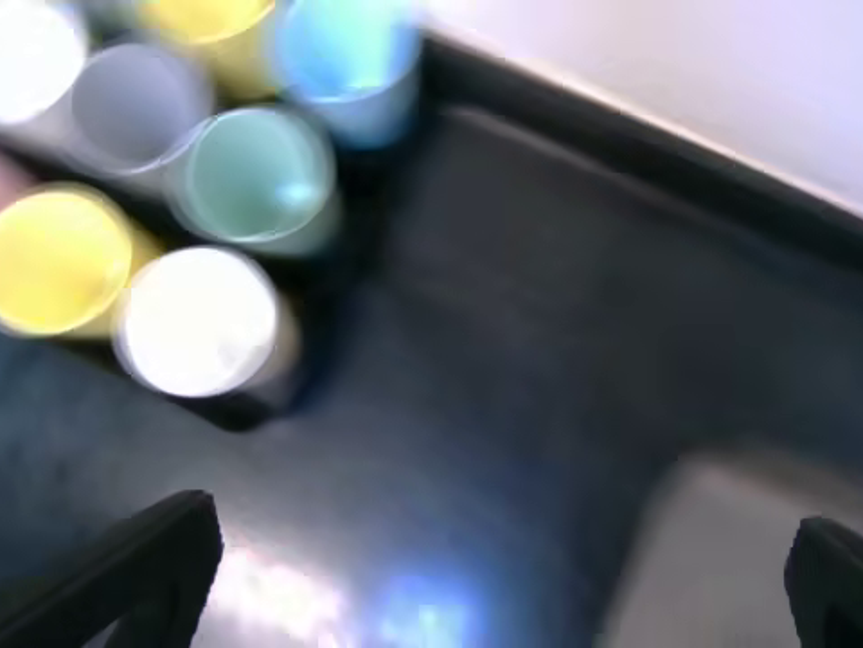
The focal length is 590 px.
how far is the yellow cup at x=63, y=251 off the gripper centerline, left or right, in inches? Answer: 9.9 inches to the left
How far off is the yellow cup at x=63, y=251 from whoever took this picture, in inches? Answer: 13.0 inches
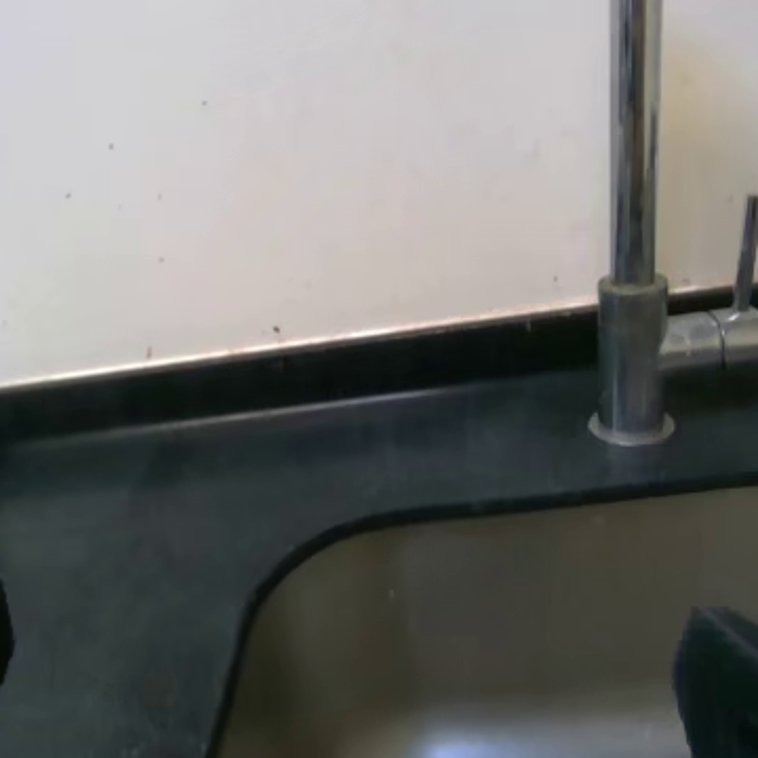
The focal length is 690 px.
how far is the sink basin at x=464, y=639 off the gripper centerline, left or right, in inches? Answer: 2.6 inches to the right
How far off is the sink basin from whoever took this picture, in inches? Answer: 15.7 inches
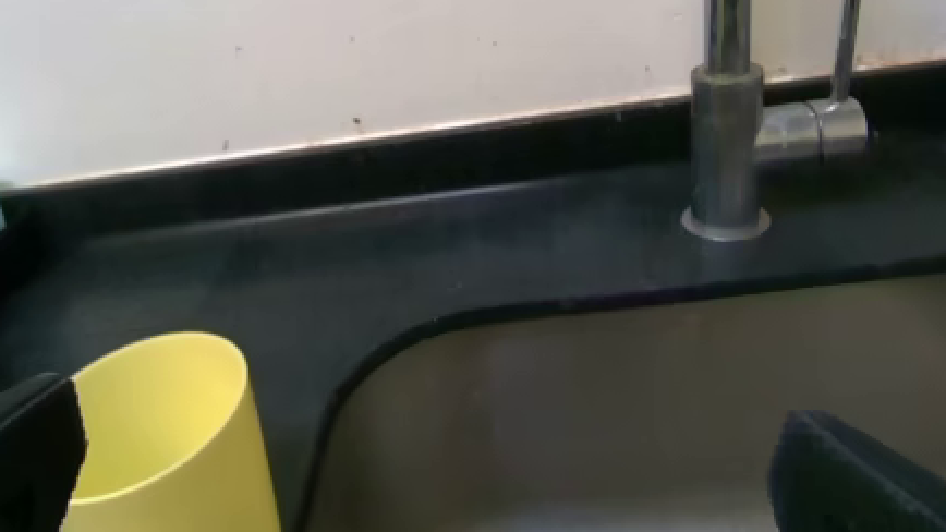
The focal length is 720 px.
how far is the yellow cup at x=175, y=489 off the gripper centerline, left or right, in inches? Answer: 3.0 inches to the left
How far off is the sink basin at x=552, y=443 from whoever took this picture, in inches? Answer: 15.7 inches
